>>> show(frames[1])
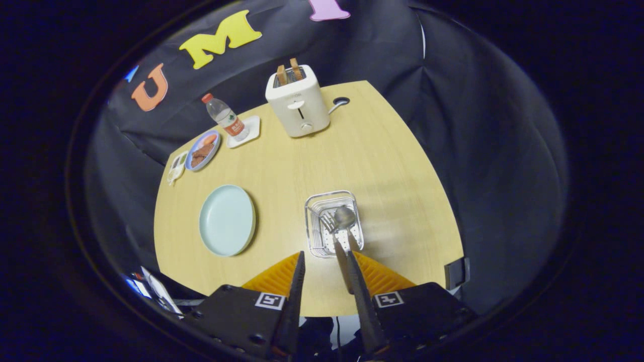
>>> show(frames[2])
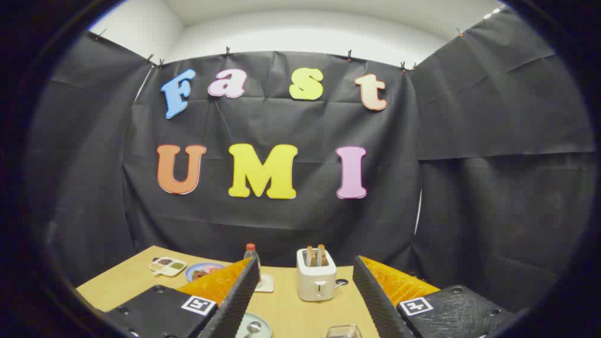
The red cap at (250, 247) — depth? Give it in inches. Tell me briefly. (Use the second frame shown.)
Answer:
The camera sees the red cap at (250, 247) at a depth of 23.6 inches.
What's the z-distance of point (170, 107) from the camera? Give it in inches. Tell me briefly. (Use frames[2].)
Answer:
Point (170, 107) appears at a camera distance of 38.0 inches.
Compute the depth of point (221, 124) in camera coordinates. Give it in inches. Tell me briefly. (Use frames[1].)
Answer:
The estimated depth of point (221, 124) from the camera is 15.4 inches.
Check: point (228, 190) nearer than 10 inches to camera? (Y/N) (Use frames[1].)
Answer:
N
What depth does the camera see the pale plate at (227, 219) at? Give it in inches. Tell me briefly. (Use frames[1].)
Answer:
The z-distance from the camera to the pale plate at (227, 219) is 14.1 inches.
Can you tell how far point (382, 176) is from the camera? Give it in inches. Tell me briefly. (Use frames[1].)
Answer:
In camera coordinates, point (382, 176) has a depth of 13.4 inches.
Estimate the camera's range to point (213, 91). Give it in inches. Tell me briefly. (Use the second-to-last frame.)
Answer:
The camera sees point (213, 91) at a depth of 19.4 inches.
